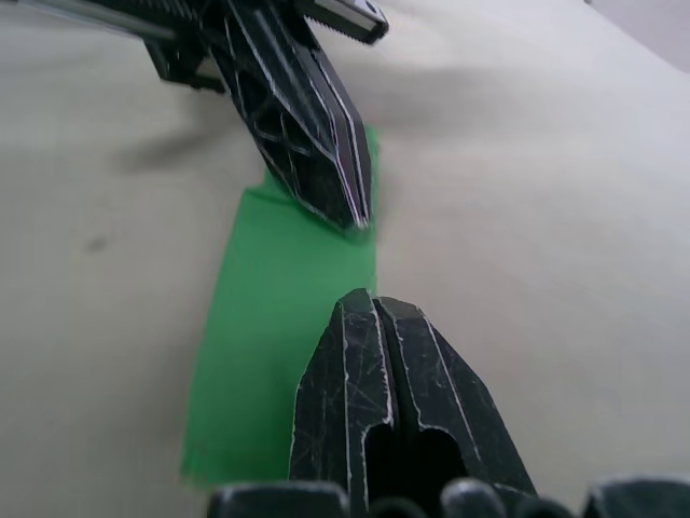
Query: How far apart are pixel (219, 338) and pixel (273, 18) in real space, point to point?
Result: ~3.4 in
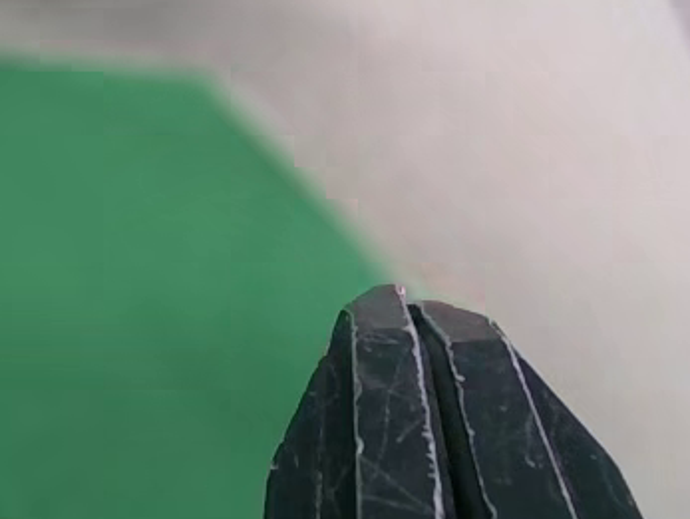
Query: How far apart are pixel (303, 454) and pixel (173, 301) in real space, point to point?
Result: ~3.0 in
